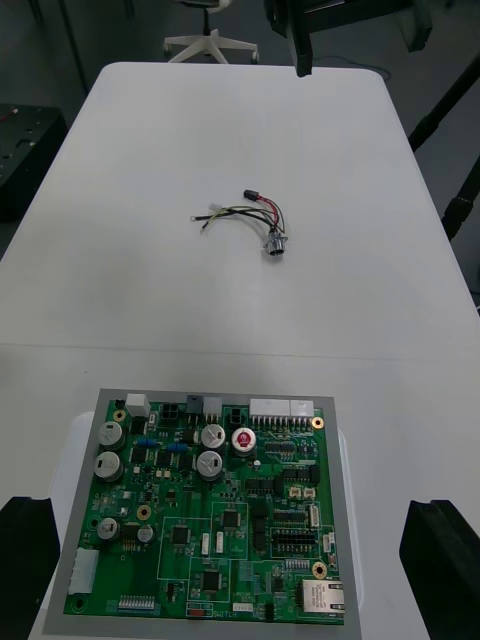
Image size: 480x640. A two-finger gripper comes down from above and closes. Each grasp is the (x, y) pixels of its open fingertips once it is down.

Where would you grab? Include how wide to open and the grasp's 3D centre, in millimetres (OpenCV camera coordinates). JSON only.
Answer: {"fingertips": [[74, 468], [148, 468]], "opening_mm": 54, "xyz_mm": [-90, 108, 286]}

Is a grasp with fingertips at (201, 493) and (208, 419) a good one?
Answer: Yes

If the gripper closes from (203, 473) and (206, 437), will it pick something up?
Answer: No

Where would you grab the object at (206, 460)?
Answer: [[206, 498], [215, 416]]

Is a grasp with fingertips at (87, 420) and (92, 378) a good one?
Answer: No

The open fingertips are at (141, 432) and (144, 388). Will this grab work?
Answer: Yes

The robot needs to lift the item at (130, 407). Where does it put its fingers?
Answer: [[138, 429], [141, 391]]

